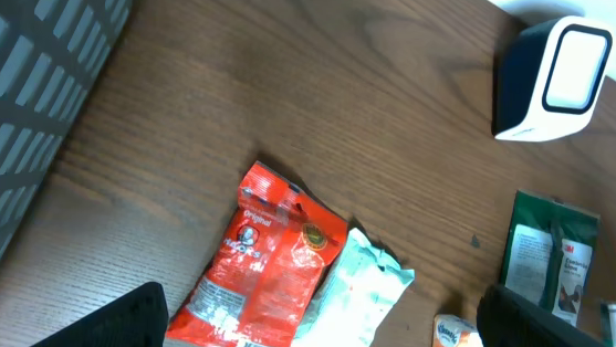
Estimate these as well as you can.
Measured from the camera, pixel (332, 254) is 33.0 centimeters away.
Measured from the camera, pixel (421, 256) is 38.6 centimeters away.
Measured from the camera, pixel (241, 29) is 33.7 centimeters away.
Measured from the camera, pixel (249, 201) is 30.8 centimeters away.
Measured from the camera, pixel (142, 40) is 31.4 centimeters away.
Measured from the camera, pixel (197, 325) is 29.5 centimeters away.
